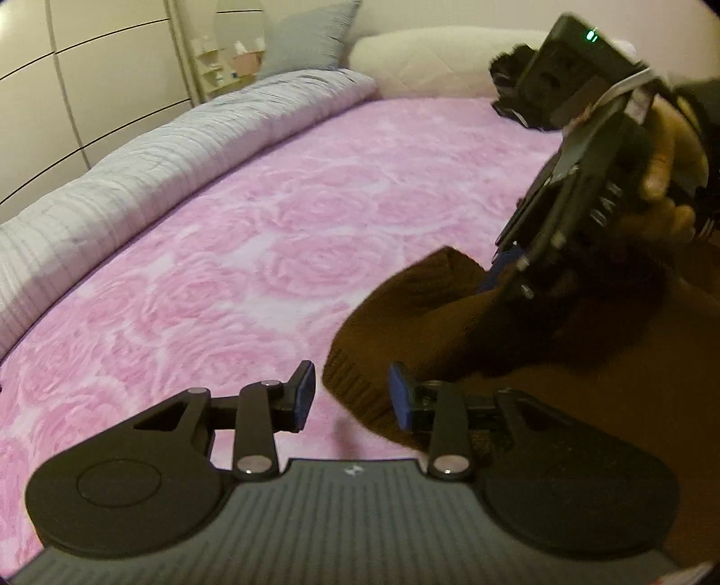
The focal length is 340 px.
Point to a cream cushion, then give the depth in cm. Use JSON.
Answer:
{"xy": [428, 67], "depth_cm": 93.8}

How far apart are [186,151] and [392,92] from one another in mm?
794

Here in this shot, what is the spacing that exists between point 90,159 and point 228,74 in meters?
0.892

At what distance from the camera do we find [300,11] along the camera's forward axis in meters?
1.152

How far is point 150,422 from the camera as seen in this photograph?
71 mm

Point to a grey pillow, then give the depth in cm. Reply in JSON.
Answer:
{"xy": [311, 40], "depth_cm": 97.9}

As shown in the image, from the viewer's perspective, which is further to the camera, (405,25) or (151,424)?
(405,25)

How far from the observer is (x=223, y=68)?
1.493 m

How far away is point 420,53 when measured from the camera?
3.042ft

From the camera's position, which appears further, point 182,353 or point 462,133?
point 462,133

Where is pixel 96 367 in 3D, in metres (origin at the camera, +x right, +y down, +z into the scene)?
(-0.247, 0.077, 0.244)

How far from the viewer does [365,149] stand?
604 millimetres

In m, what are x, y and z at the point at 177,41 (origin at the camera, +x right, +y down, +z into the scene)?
(-1.113, -1.534, 1.452)

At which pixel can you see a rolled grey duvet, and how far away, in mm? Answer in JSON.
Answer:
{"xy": [149, 152], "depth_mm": 553}

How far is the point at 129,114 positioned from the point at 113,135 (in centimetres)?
15.7

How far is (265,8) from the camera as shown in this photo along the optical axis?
119.5 centimetres

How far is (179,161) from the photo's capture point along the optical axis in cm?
55.1

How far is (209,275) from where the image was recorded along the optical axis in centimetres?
33.4

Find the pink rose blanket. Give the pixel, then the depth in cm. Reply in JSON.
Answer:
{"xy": [279, 234], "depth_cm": 38.0}

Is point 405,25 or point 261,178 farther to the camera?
point 405,25

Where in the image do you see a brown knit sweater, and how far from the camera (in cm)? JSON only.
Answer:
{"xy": [450, 315], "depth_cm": 16.9}

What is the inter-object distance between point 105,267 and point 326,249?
0.369 m
